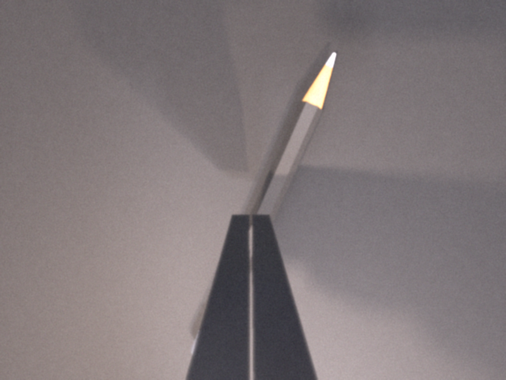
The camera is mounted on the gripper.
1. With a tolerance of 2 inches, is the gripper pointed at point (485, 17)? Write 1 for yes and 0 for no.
0
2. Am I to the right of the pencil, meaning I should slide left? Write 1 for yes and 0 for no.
0
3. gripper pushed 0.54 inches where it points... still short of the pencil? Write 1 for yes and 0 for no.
1
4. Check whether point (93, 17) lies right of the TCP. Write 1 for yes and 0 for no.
0
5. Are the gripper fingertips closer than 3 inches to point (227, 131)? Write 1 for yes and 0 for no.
1
